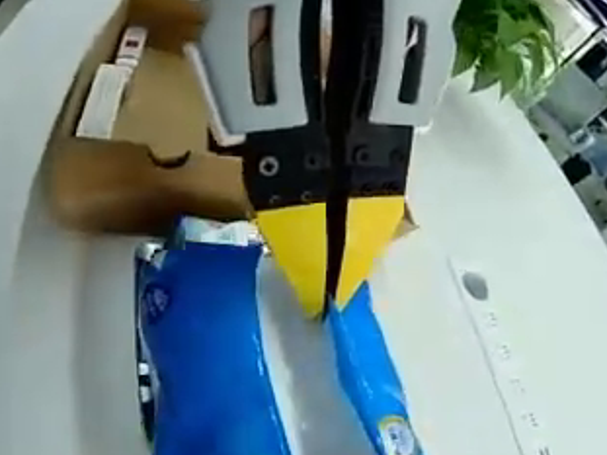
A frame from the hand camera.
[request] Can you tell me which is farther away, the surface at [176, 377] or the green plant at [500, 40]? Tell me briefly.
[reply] The green plant at [500, 40] lies farther out.
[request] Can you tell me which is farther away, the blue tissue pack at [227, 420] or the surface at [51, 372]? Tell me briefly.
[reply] The surface at [51, 372] lies farther out.
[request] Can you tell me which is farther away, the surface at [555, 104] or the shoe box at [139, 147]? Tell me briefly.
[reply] The surface at [555, 104] lies farther out.
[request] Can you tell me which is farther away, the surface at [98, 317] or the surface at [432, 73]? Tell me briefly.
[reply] The surface at [98, 317] lies farther out.
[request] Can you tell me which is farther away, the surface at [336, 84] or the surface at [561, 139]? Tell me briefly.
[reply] The surface at [561, 139] lies farther out.
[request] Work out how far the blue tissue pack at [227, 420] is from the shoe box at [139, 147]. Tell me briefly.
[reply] About 18.4 centimetres.
